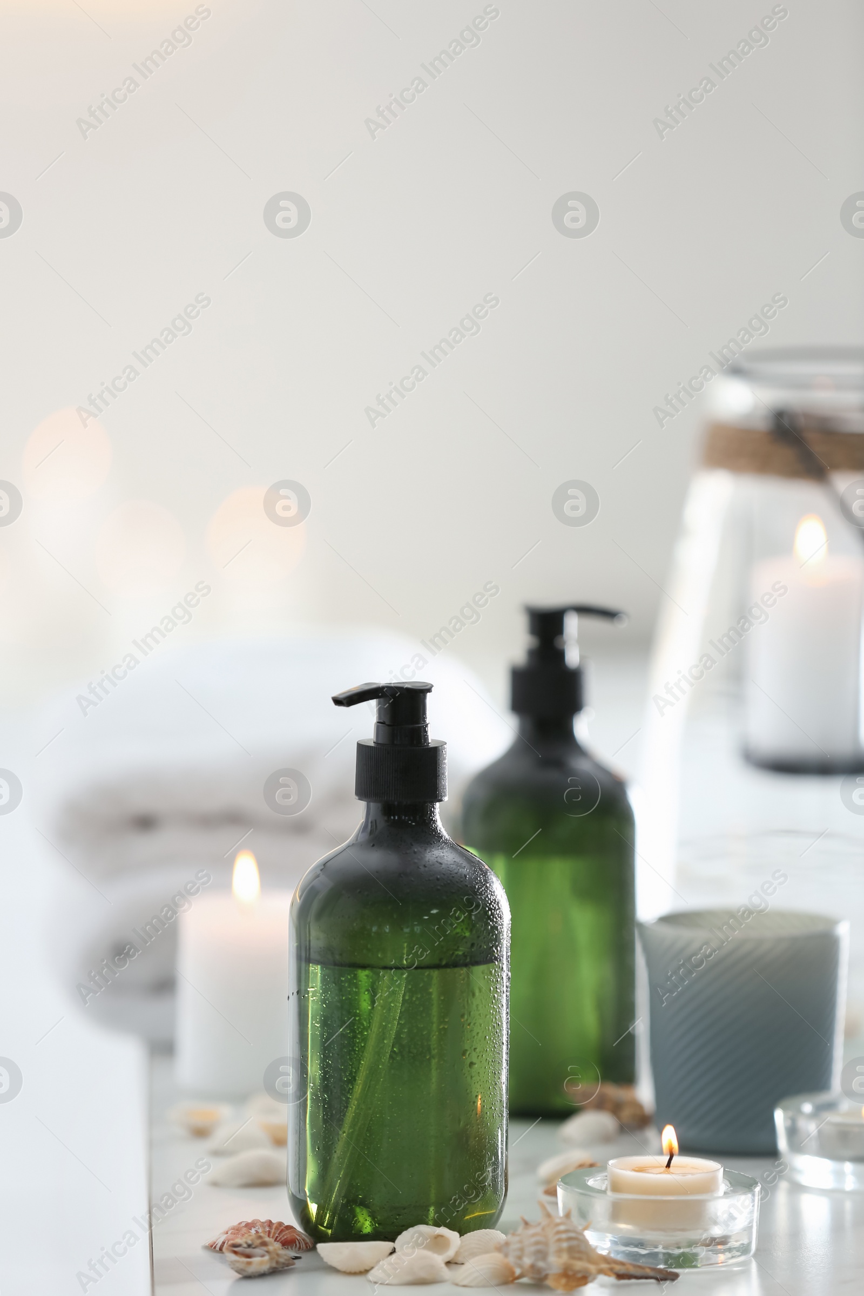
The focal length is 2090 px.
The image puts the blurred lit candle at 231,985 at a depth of 0.899 m.
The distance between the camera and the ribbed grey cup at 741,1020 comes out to 0.804 m.
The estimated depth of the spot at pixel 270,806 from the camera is 0.968 m.
